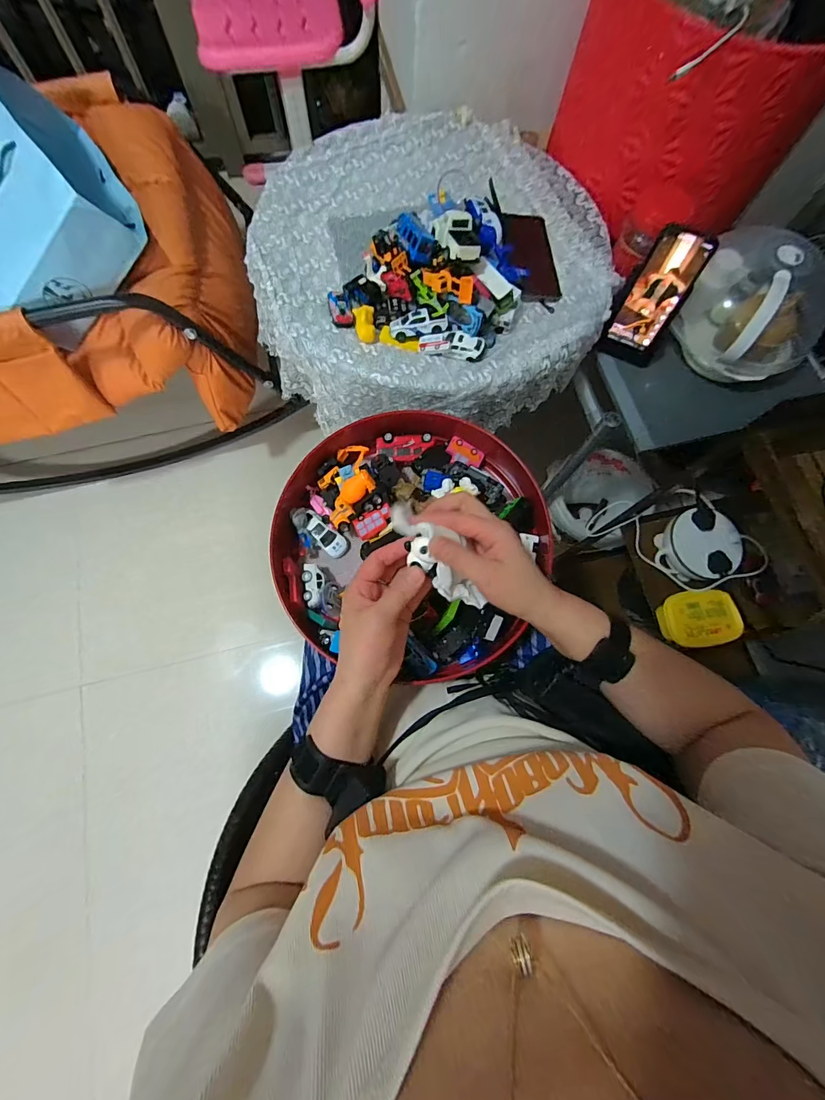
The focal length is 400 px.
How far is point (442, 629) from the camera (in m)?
0.449
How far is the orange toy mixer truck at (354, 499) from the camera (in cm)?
49.5
